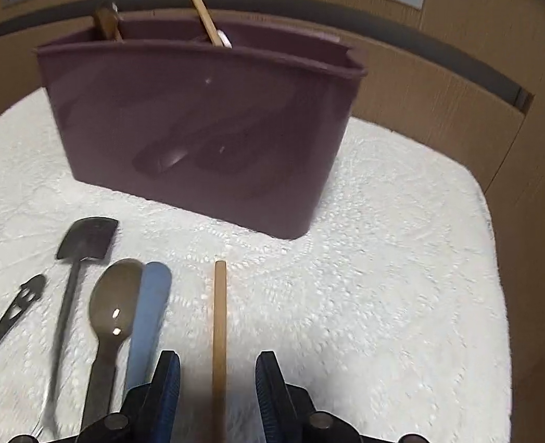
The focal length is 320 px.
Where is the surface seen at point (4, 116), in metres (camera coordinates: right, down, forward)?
(-0.311, -0.148, 0.275)

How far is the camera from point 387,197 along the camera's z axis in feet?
0.783

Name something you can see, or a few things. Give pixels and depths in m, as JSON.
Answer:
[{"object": "purple bin", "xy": [198, 122], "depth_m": 0.147}, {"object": "chopstick", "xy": [219, 340], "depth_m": 0.136}]

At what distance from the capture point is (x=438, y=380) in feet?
0.452

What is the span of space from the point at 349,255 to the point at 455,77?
0.249 meters

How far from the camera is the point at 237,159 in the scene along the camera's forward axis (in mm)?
158

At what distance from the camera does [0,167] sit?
0.205 meters

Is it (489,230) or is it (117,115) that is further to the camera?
(489,230)

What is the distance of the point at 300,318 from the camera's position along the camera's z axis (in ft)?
0.498

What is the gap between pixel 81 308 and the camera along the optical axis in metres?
0.133

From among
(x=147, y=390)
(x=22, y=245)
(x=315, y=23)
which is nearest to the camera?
(x=147, y=390)

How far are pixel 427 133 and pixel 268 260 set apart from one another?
267mm

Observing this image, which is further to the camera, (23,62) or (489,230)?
(23,62)

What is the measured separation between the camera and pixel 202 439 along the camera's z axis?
0.338 ft

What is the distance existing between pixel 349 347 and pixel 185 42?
0.159 meters

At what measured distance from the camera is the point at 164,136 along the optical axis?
157 millimetres

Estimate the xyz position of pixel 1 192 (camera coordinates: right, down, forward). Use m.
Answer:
(-0.205, -0.033, 0.183)

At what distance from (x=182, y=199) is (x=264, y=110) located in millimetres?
80
